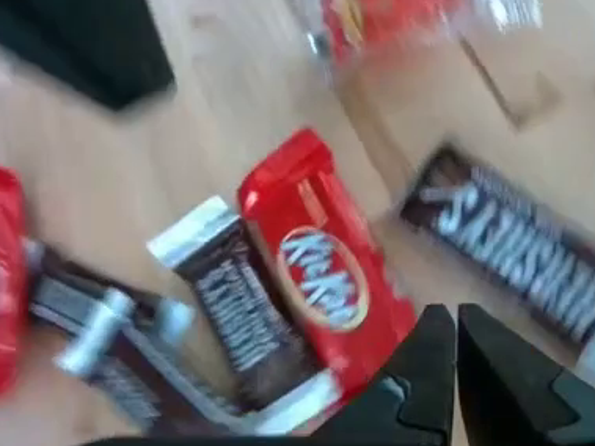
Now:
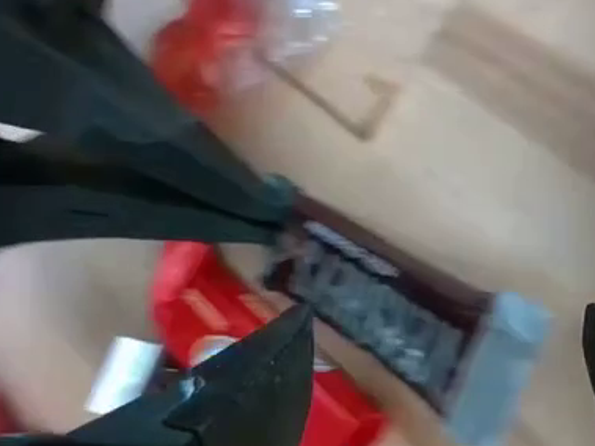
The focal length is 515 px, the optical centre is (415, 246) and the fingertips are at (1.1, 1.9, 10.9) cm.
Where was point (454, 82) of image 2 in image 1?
out of view
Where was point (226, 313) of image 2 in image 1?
[328, 215]
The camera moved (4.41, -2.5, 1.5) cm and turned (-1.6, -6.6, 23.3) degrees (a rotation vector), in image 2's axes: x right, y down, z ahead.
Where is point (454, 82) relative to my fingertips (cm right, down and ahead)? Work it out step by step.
In image 1: out of view, so can't triangulate
Estimated depth ≈ 12.7 cm
Right of the camera = (x - centre x) * depth / focal length = (454 - 415) * 12.7 / 515 = 1.0 cm
Down from the camera = (y - centre y) * depth / focal length = (82 - 246) * 12.7 / 515 = -4.0 cm
Offset = (right, down, depth) - fingertips = (1.0, -4.0, 12.7) - (1.1, 1.9, 10.9) = (-0.1, -5.9, 1.8) cm
If I closed now, would that point be between the fingertips? no
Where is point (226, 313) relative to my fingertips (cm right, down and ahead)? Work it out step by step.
In image 1: (328, 215)
Lens distortion: small
With the camera's turn undone = (328, 215) rotated by (1.6, 6.6, -23.3) degrees = (379, 226)
Shift in x = 379 - 226 = 153 px
Pixels from centre = 379 - 415 = -36 px
Depth = (focal length * move right - pixels from centre * move ahead) / shift = (515 * 4.41 - (-36) * 1.5) / 153 = (2271.15 - (-54)) / 153 = 2325.15 / 153 = 15.2 cm
Right of the camera = (x - centre x) * depth / focal length = (226 - 415) * 15.2 / 515 = -5.6 cm
Down from the camera = (y - centre y) * depth / focal length = (313 - 246) * 15.2 / 515 = 2.0 cm
Offset = (right, down, depth) - fingertips = (-5.6, 2.0, 15.2) - (1.1, 1.9, 10.9) = (-6.7, 0.1, 4.3) cm
If I closed now, would that point be between the fingertips? no
